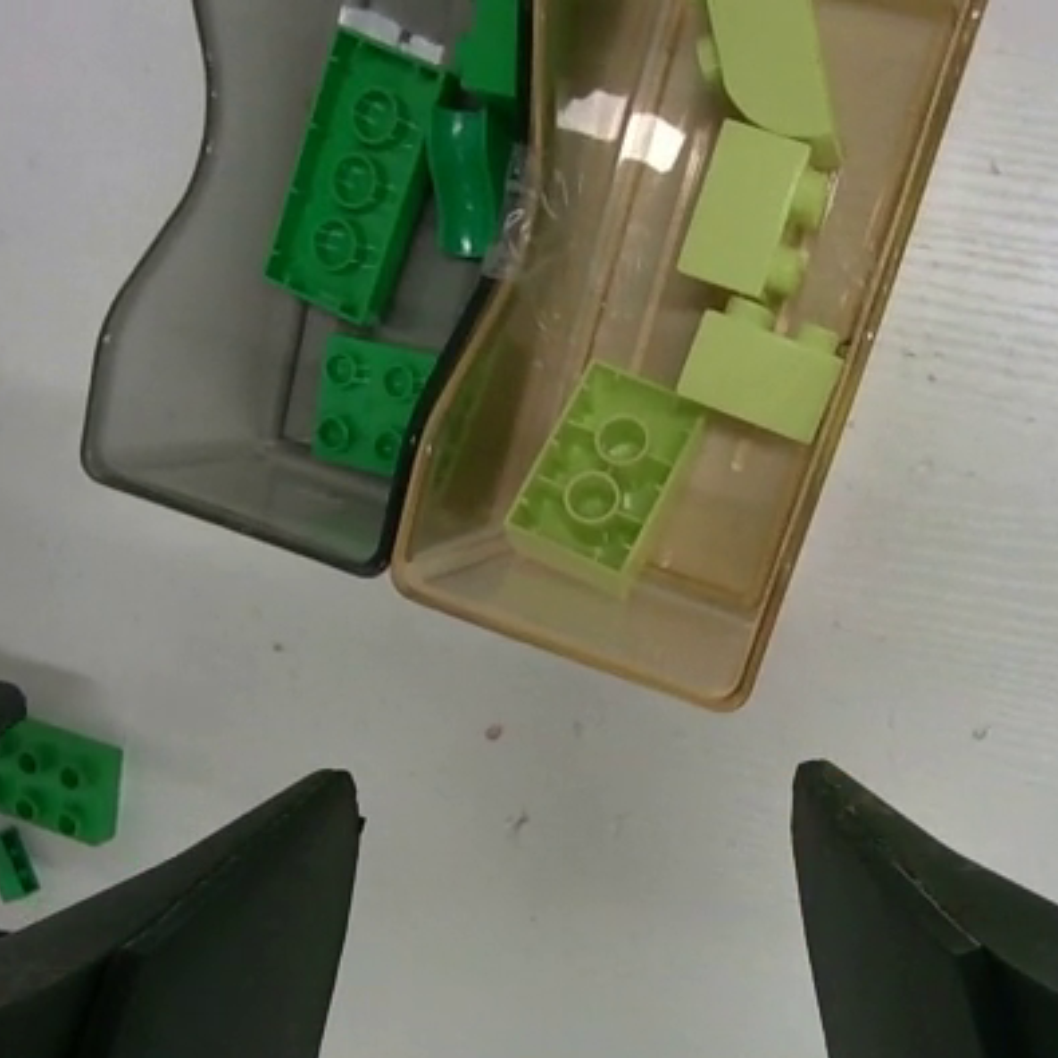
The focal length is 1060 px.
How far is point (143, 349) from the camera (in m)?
0.241
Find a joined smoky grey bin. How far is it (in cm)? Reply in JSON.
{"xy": [204, 389], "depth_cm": 26.8}
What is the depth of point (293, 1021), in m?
0.118
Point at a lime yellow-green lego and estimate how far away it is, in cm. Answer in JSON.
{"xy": [751, 373], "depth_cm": 22.6}
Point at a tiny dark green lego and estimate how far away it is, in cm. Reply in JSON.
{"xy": [6, 855], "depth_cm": 34.8}
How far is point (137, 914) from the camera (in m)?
0.092
